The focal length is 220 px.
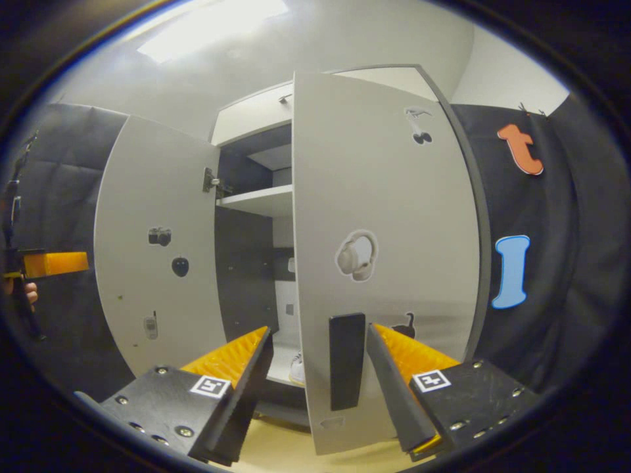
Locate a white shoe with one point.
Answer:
[297, 369]

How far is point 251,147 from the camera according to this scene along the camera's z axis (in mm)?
461

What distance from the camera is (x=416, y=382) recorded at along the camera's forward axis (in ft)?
0.208

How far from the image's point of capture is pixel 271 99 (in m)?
0.388

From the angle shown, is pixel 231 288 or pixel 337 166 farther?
pixel 231 288

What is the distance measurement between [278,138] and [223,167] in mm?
153

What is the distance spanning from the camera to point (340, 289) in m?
0.205

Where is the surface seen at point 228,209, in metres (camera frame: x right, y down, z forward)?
(-0.213, -0.077, 0.482)

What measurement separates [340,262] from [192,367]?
165mm

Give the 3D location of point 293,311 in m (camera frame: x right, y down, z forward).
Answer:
(-0.073, 0.283, 0.655)

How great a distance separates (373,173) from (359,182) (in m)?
0.023

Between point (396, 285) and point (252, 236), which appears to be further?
point (252, 236)

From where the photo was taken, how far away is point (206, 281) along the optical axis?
39.0 centimetres

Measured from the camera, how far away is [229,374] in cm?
8.0

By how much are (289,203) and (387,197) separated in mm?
298

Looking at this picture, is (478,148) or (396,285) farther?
(478,148)

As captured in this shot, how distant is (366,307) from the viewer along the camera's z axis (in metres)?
0.208

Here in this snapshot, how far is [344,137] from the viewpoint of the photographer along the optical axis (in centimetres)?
21.4
